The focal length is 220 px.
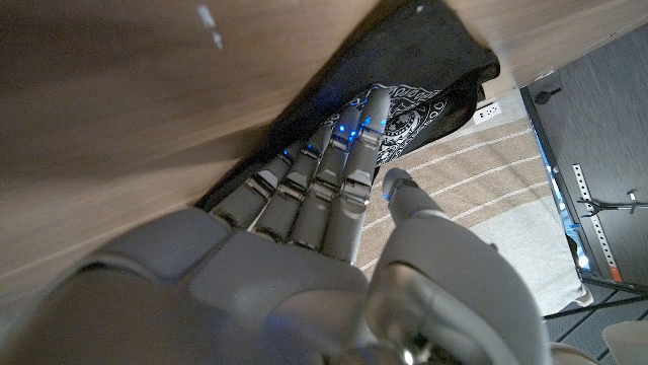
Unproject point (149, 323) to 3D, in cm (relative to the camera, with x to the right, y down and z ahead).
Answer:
(-3.8, 2.6, 4.8)

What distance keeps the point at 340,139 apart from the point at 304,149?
0.73 inches

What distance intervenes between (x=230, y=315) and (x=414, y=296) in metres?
0.044

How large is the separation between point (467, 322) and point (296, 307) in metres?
0.039

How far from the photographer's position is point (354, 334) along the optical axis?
0.055 m

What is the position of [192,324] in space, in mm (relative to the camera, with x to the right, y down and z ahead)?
(-30, 28, 51)

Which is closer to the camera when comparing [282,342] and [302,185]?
[282,342]

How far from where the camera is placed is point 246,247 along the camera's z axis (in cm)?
6.7

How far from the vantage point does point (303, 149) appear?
0.112 metres

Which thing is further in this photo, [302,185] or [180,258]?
[302,185]

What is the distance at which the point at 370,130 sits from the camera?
0.345 ft

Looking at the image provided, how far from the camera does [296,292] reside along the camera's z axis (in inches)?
2.42

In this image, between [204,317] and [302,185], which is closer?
[204,317]

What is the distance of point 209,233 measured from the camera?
6.9cm

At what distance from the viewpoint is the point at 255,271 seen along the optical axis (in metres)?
0.063

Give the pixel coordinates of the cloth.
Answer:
[425,91]

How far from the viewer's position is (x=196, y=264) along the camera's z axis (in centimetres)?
6.2
